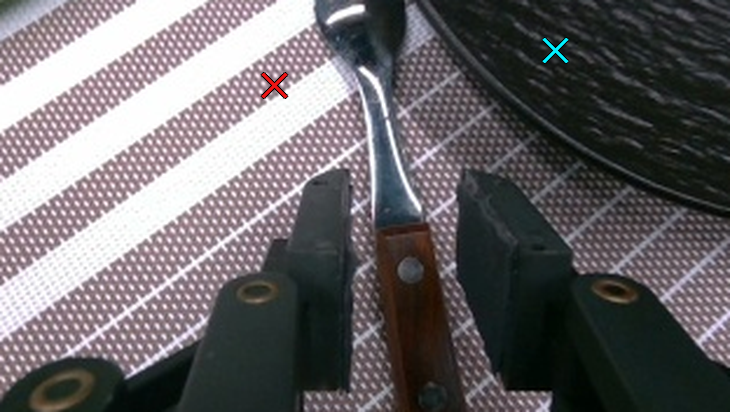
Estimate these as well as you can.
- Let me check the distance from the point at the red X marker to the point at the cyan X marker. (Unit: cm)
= 7.0
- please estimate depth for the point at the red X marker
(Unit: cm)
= 13.2
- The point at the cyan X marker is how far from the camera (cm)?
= 11.8
